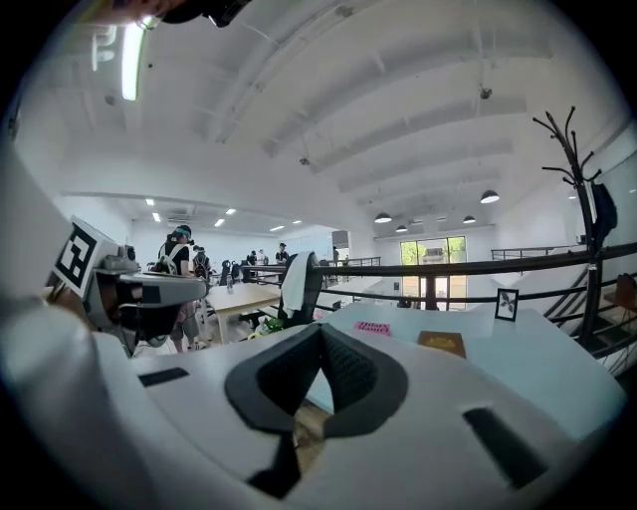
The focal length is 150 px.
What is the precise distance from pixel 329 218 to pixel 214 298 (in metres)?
4.25

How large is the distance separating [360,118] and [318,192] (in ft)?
7.97

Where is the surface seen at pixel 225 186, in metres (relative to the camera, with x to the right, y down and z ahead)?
(-1.907, -1.267, 2.581)

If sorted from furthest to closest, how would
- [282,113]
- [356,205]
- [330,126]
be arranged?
1. [356,205]
2. [330,126]
3. [282,113]

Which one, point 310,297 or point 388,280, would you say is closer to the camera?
point 310,297

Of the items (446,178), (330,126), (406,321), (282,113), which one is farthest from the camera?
(446,178)

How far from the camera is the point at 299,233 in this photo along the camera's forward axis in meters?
6.64

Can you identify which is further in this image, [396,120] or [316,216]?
[316,216]

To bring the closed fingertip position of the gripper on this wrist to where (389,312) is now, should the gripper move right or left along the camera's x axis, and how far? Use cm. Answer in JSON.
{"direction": "right", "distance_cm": 43.4}

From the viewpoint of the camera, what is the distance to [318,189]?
4439 mm

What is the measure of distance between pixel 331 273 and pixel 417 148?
396.5cm

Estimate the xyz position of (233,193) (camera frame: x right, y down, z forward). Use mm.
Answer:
(-1794, -1158, 2726)

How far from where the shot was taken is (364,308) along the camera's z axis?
0.97 m

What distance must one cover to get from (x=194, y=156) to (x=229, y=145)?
29.67 inches

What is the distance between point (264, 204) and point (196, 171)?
1579mm

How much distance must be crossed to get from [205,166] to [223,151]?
491mm

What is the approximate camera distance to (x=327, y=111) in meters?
2.05

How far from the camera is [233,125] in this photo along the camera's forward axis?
1951 mm

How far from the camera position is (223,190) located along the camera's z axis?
2.57 m

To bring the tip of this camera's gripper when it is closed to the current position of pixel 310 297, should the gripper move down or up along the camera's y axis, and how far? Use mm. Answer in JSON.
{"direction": "down", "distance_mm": 310}

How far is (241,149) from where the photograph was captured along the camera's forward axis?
265.5 centimetres

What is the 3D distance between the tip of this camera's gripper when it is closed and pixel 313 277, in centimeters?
106.9

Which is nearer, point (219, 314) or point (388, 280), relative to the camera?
point (219, 314)

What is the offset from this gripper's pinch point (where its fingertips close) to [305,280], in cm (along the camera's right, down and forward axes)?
(-11.7, 18.5, 105.5)

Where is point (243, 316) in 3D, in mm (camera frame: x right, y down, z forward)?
(-671, 573, 1156)

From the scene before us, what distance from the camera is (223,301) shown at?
1.17 m

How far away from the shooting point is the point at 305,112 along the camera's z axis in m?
2.16
